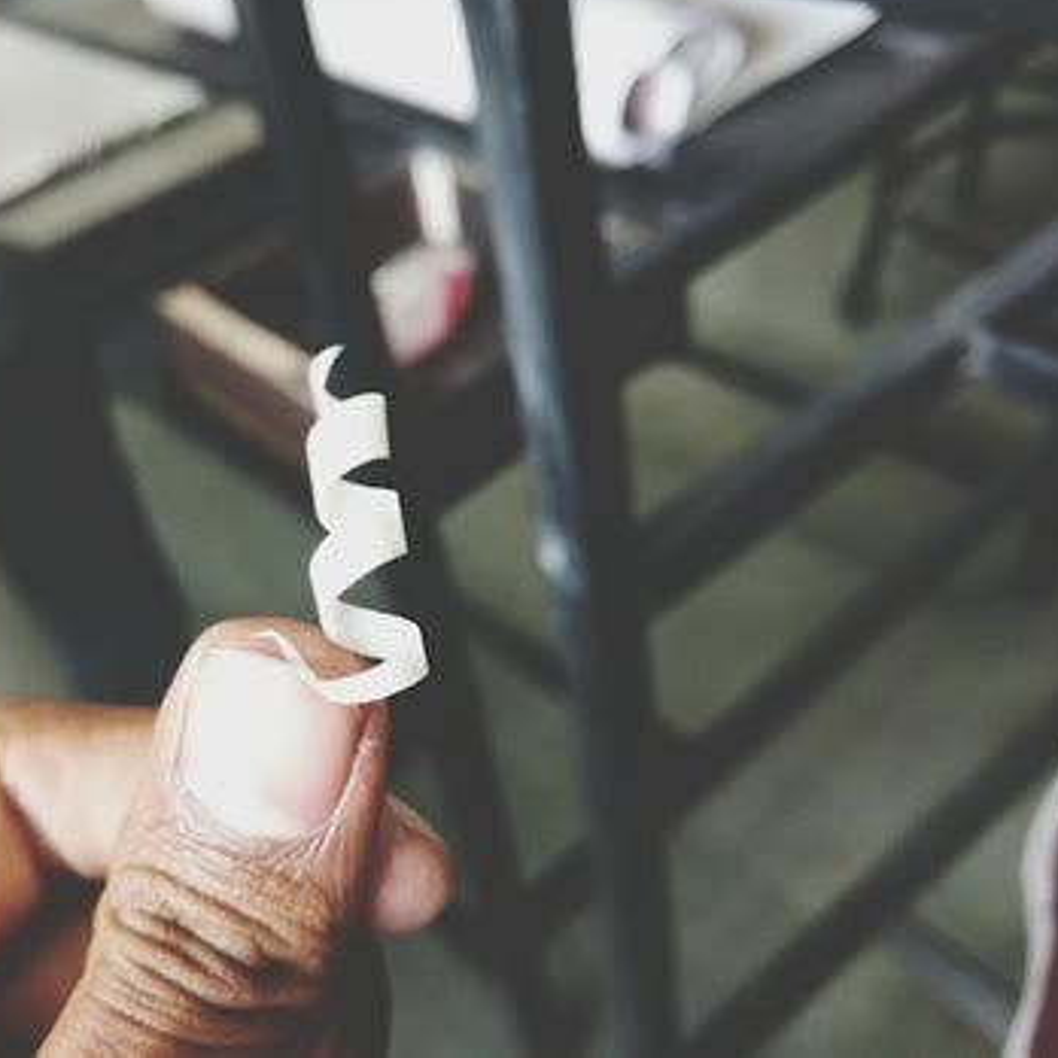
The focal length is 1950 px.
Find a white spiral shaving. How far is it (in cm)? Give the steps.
Location: (354, 545)
Edges: (335, 348), (372, 700)
Size in pixels = √((372 − 335)² + (700 − 348)²) = 354 px
True size ≈ 2.7 cm
Depth = focal length × true size / size in pixels = 1950 × 2.7 / 354 = 14.9 cm
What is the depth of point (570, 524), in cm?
21.5
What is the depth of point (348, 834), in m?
0.161
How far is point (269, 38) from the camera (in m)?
0.196
